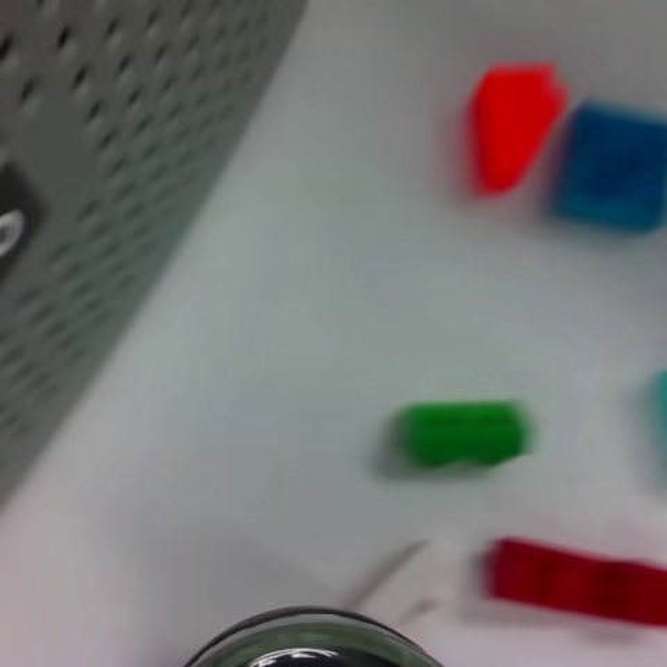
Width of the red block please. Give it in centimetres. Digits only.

2.7

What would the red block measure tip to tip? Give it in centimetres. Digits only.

3.8

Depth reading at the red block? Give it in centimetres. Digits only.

25.9

